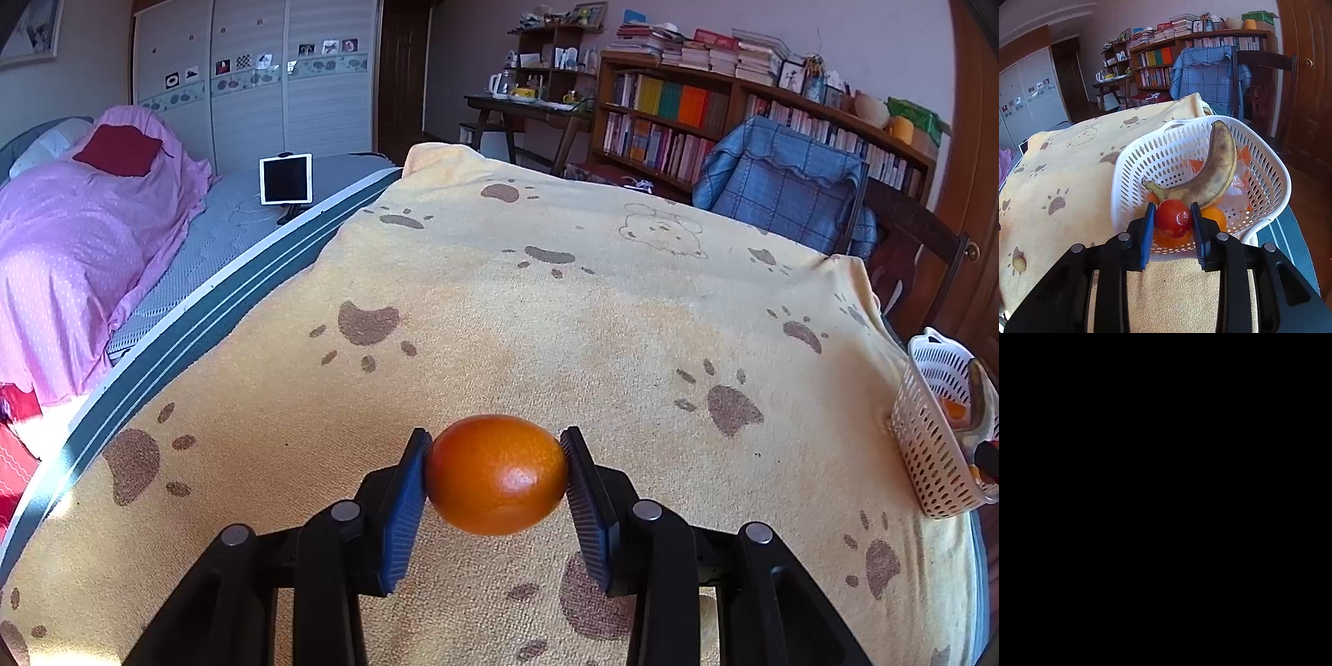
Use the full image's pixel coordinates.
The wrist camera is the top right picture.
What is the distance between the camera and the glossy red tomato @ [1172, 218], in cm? Approximately 10.7 cm.
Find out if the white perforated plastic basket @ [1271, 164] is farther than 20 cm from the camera No.
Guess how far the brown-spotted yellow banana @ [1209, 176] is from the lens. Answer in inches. Approximately 5.4 in.
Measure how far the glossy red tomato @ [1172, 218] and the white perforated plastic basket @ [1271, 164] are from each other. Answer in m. Approximately 0.110 m.
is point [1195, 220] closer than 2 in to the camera No.
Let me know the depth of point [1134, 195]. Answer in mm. Approximately 186 mm.
